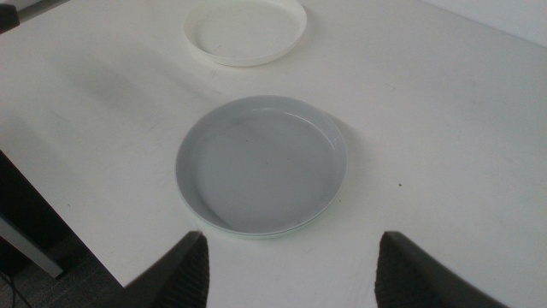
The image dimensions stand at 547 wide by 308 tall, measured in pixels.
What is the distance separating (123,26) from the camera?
1.988 ft

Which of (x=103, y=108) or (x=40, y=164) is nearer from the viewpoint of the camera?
(x=40, y=164)

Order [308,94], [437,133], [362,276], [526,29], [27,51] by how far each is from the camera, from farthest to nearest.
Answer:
[27,51] → [526,29] → [308,94] → [437,133] → [362,276]

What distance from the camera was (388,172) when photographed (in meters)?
0.42

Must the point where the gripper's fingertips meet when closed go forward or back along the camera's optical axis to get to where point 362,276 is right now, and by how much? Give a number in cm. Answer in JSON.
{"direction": "forward", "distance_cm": 23.4}

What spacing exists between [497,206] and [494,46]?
261mm

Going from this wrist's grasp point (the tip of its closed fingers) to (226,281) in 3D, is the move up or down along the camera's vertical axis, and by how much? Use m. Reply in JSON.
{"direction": "down", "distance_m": 0.087}

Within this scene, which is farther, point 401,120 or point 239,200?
point 401,120

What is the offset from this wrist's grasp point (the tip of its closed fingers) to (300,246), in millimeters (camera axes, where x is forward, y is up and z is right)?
(254, -59, 19)

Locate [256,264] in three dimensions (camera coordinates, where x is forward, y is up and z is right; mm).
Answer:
(365, -105, -16)

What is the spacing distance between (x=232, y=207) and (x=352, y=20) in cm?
35.7

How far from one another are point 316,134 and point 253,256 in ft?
0.52

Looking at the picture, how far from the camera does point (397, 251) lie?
0.10m

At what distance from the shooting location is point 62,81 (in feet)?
1.77

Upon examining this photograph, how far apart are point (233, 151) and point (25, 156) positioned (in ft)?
0.83

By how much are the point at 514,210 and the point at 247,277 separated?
0.888 feet

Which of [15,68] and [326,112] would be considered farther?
[15,68]

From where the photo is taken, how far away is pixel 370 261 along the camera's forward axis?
1.183ft

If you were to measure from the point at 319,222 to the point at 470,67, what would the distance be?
309 mm

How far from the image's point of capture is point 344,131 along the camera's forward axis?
0.46 meters

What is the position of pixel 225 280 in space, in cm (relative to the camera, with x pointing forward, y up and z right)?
(35.7, -11.7, -4.5)

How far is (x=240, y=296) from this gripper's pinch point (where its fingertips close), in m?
0.25

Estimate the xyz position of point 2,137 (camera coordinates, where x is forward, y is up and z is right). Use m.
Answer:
(0.484, 0.020, -0.339)

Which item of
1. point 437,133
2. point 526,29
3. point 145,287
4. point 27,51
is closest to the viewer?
point 145,287

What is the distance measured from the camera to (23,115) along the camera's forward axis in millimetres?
505

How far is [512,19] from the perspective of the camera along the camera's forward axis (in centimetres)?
54.1

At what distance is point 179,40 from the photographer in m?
0.58
